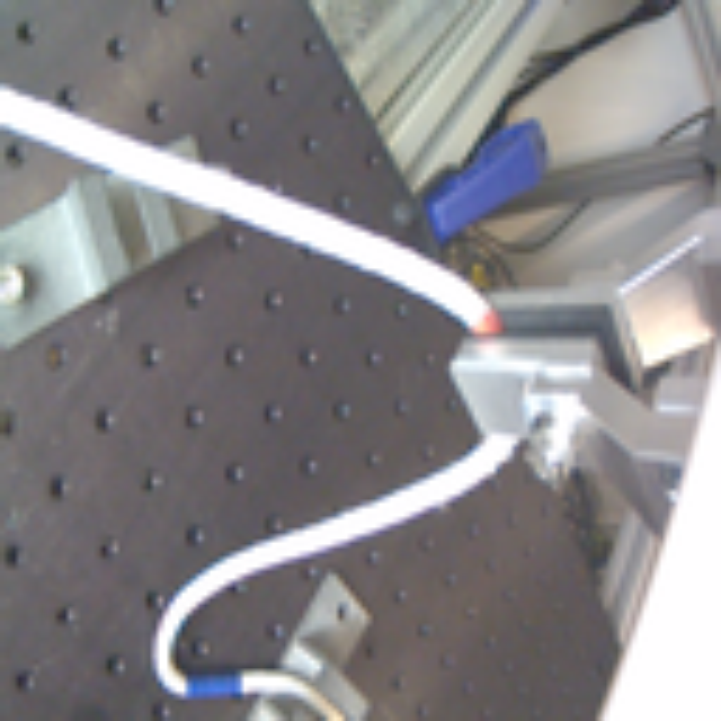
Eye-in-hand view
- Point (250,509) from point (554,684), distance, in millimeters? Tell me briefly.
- Point (554,684) lies at a distance from point (250,509) of about 258 mm.
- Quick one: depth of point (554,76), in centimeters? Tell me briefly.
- From where the picture was taken, point (554,76) is about 112.5 cm away.
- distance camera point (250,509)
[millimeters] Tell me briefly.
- Looking through the camera, point (250,509) is about 238 mm away.
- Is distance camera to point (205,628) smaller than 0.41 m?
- yes
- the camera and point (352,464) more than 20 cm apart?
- yes
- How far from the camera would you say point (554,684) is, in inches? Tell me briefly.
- Point (554,684) is at a depth of 14.7 in.
